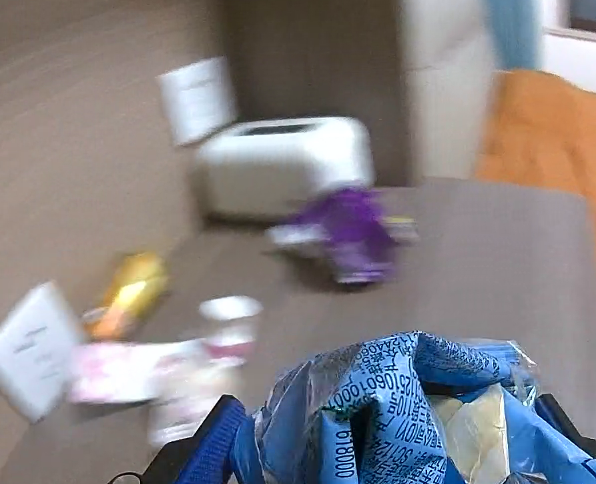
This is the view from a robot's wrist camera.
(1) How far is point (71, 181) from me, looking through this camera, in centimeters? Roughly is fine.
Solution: Around 32 centimeters
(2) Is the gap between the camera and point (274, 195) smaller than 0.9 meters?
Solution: Yes
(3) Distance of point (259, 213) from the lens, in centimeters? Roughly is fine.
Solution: Around 45 centimeters
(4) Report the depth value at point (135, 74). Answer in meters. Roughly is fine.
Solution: Around 0.37 meters
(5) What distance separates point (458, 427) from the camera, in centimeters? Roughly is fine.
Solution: Around 7 centimeters
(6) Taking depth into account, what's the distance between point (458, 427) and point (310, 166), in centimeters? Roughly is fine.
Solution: Around 34 centimeters
